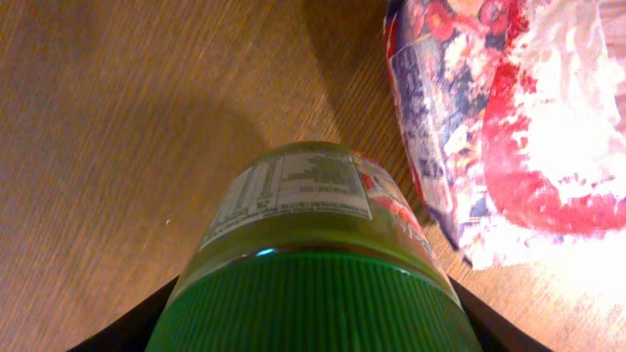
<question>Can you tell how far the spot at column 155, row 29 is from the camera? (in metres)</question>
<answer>0.189 meters</answer>
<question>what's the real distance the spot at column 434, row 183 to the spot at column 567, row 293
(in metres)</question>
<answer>0.131 meters</answer>
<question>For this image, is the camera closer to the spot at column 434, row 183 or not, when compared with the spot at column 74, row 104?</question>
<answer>yes</answer>
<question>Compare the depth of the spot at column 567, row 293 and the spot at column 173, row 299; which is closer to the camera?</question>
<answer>the spot at column 173, row 299</answer>
